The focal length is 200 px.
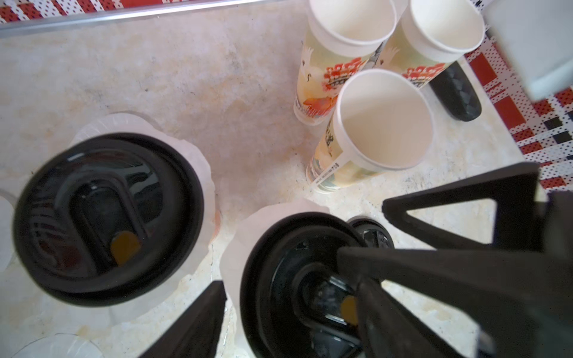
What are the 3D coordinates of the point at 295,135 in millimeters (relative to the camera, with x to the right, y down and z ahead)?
(10, -65, 340)

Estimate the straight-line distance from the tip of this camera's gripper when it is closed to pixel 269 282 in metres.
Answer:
0.015

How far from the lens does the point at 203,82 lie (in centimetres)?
33.6

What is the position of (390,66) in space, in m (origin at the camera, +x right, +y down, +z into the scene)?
(0.128, -0.130, 0.255)

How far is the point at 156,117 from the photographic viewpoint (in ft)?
1.013

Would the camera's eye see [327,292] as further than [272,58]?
No

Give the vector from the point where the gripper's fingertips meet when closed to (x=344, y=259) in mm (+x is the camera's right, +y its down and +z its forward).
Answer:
(29, -9, 12)

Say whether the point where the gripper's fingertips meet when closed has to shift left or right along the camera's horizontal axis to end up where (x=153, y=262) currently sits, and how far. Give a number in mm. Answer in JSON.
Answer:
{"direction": "left", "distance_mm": 69}

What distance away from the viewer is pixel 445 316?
0.306m

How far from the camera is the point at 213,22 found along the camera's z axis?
0.369 metres

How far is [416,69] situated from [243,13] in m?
0.330

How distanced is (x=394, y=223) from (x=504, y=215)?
2.27 inches

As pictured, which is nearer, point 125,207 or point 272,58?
point 125,207

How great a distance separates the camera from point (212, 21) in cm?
36.9

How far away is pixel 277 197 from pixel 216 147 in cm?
11.9

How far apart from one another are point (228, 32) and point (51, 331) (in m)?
0.463

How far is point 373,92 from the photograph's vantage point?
0.195 m

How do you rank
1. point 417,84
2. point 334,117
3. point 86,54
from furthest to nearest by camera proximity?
point 86,54 → point 417,84 → point 334,117

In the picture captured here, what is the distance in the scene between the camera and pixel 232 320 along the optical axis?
261mm

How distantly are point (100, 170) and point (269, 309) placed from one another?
0.109m

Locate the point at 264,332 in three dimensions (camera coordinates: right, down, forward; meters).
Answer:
(-0.012, 0.071, 0.099)

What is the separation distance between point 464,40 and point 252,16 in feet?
1.133

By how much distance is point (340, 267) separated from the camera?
0.112 m

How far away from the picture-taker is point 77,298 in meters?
0.100

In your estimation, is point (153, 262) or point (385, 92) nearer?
point (153, 262)

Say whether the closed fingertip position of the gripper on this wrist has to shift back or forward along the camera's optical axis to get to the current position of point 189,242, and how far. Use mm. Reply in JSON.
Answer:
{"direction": "forward", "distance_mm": 21}

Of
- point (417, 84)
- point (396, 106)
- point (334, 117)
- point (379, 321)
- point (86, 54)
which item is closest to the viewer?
point (379, 321)
